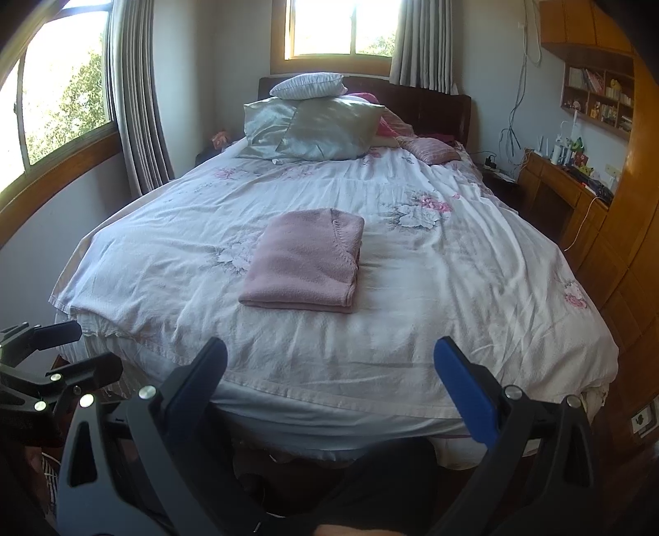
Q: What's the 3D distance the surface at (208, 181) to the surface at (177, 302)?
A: 62.0 centimeters
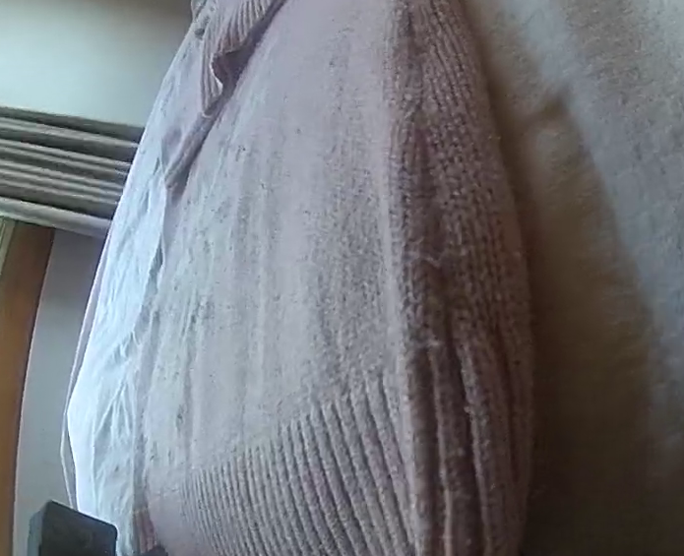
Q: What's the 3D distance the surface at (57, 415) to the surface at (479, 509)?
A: 164.5 centimeters
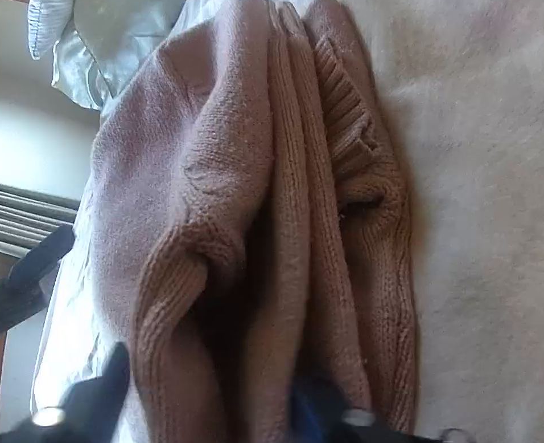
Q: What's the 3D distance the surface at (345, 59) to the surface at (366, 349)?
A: 14.8 centimeters
